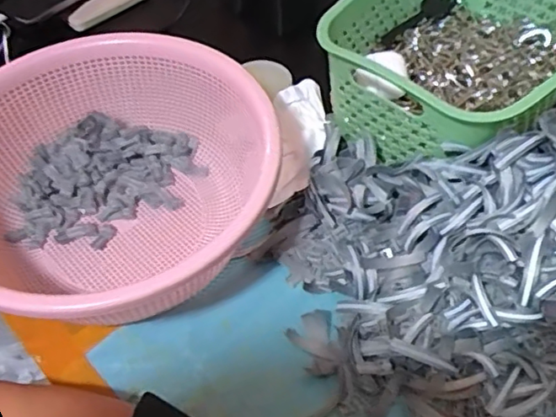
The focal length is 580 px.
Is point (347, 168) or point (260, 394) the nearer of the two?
point (260, 394)

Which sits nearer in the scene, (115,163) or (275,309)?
(275,309)

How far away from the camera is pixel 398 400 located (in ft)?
1.377

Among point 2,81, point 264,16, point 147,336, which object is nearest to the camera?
point 147,336

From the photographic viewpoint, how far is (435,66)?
57.2 centimetres

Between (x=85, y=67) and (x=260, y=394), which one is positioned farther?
(x=85, y=67)

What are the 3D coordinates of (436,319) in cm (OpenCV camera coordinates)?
(11.9, 8.4, 43.7)

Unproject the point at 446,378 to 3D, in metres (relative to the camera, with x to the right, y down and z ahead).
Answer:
(0.121, 0.123, 0.421)

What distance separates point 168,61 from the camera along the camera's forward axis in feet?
1.769

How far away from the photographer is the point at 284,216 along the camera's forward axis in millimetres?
515

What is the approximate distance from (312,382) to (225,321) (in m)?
0.085

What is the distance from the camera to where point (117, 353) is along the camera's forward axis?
44.3cm

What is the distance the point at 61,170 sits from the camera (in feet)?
1.767

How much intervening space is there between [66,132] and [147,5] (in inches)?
10.41

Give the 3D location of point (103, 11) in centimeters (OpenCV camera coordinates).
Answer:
(-21.3, -23.9, 70.9)

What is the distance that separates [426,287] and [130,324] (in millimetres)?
233

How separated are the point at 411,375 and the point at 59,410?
0.244m

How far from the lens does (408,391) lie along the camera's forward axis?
1.379ft

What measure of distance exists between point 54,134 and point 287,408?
33.2 centimetres

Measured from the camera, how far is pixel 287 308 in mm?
468

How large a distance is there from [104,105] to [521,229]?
1.263 feet

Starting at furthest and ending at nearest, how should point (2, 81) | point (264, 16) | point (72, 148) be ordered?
point (264, 16) → point (72, 148) → point (2, 81)

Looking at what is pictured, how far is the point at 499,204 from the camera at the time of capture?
1.492ft
